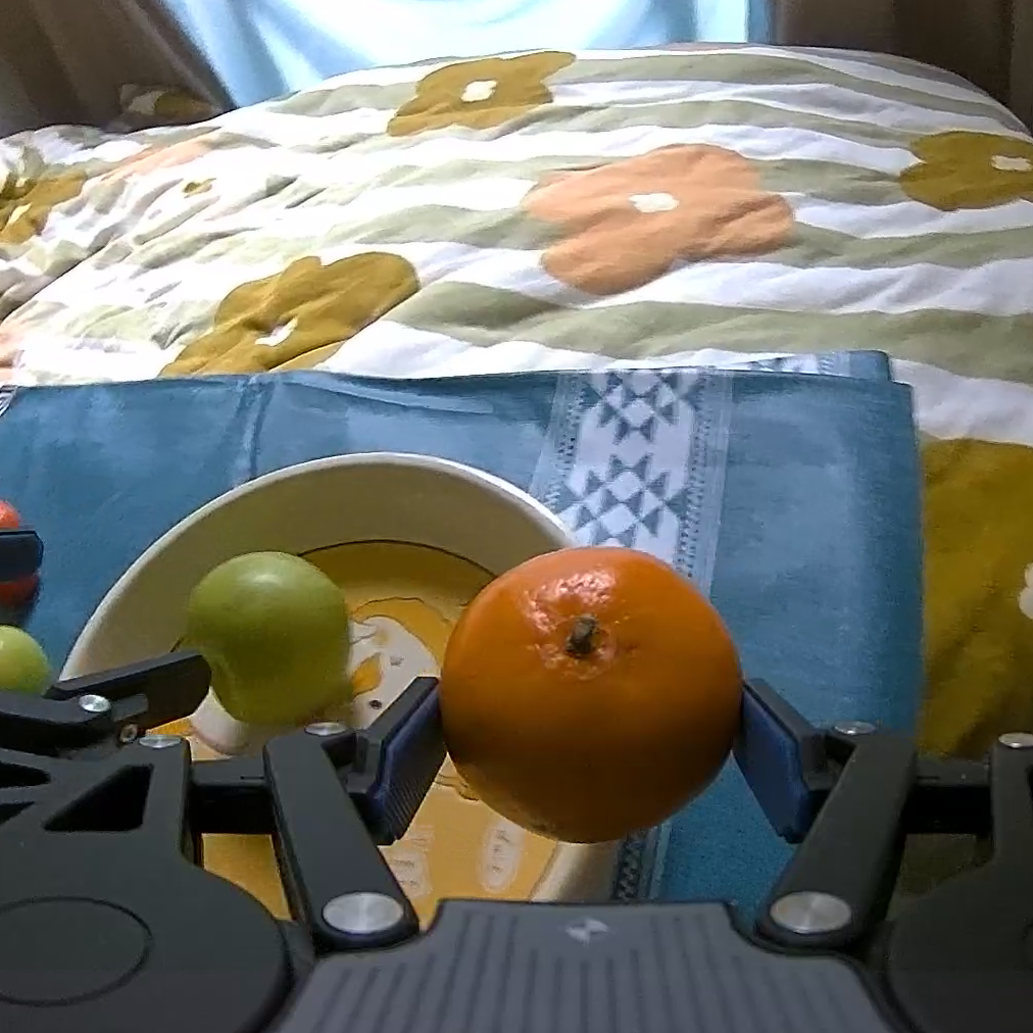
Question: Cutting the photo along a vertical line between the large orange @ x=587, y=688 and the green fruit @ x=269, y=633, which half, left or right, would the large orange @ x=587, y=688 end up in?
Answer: Right

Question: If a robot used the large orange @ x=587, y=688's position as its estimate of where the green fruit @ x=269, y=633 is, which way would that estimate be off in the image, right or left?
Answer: Right

